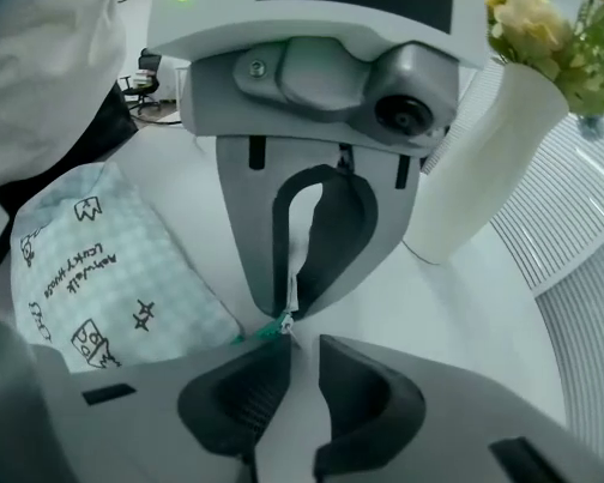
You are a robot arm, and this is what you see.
### How far is point (191, 299) located from point (324, 264), in centimeters? Number only.
8.6

### Next, the distance between point (422, 307) and point (316, 192). (Unit: centimeters) Number only.
17.8

### What distance separates point (397, 137) from point (349, 240), in centimeters? Number only.
6.4

### Depth reading at point (316, 192), in centimeters? Number only.
22.4

### Taking point (397, 137) as the reference, how far behind it is point (324, 264) in depth, in centimeters? Number only.
5.0

### Distance of point (191, 299) from the lens, in centimeters? Number only.
9.6

